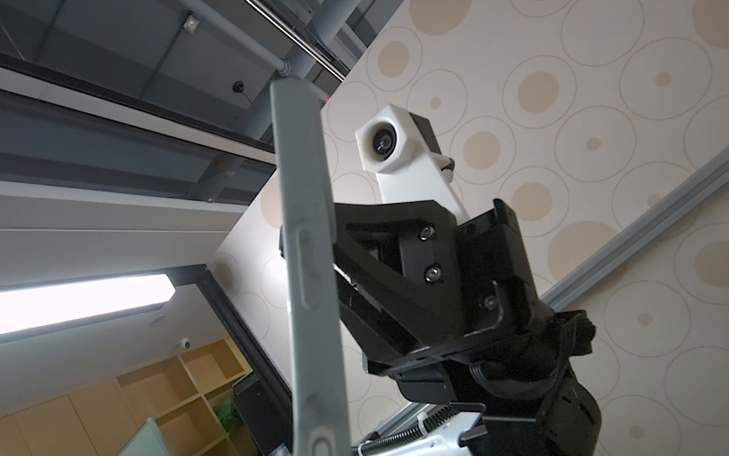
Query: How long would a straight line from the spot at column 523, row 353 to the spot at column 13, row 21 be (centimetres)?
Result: approximately 272.6 centimetres
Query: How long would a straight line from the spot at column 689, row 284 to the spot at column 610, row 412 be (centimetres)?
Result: approximately 20.4 centimetres
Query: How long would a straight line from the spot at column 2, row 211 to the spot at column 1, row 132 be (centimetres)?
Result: approximately 48.5 centimetres
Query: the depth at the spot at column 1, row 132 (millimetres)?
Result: approximately 1939 millimetres
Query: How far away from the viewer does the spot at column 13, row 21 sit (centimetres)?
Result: approximately 194.2 centimetres
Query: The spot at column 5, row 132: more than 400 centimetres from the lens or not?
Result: no
